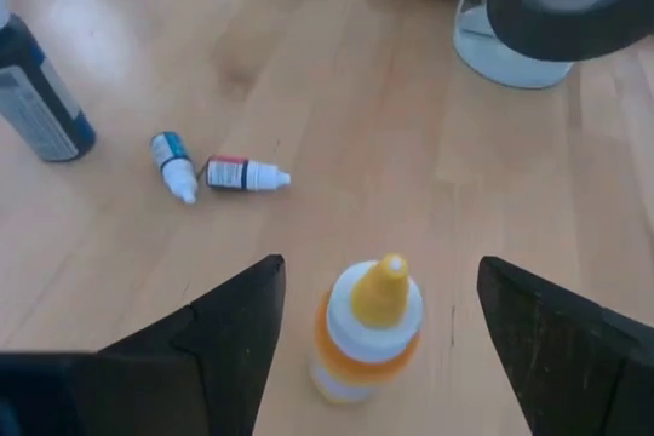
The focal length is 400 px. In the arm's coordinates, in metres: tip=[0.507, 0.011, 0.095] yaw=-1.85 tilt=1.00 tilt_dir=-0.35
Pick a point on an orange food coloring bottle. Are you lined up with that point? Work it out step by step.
Orange food coloring bottle: pixel (369, 327)
Spot straight below the gripper: (383, 288)
Offset right in the picture ~ -0.002 m
Offset up in the picture ~ -0.007 m
Picture right, in the arm's axes = (cos(yaw), sin(yaw)) = (cos(-1.85), sin(-1.85)) = (-0.276, -0.961)
Picture up, in the arm's axes = (-sin(yaw), cos(yaw)) = (0.961, -0.276)
Move = offset right * picture right + offset up * picture up = -0.002 * (-0.276, -0.961) + (-0.007) * (0.961, -0.276) = (-0.006, 0.004) m
Target = tip + move = (0.507, 0.011) + (-0.006, 0.004) = (0.501, 0.015) m
Distance to move = sqrt((-0.006)**2 + 0.004**2) = 0.007 m
Lined up (within 0.02 m)? 0.007 < 0.02, so yes
